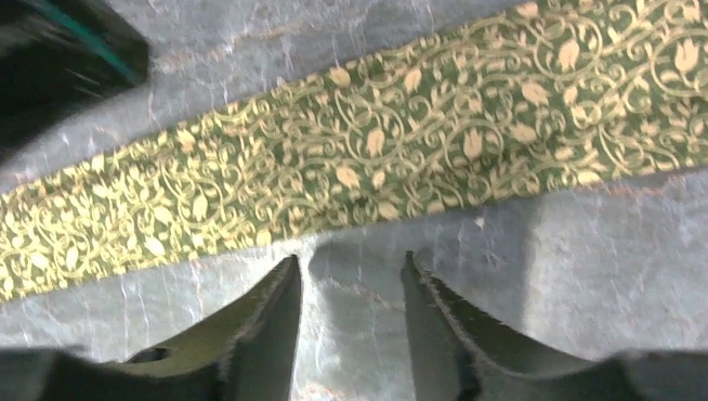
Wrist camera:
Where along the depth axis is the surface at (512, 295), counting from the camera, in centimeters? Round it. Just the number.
15
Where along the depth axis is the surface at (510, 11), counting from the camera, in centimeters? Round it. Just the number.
14
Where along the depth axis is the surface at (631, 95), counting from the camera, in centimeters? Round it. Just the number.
12
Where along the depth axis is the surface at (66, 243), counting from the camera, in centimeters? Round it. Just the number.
17
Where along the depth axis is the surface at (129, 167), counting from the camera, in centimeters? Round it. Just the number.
17
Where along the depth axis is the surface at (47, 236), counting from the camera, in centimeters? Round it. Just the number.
17
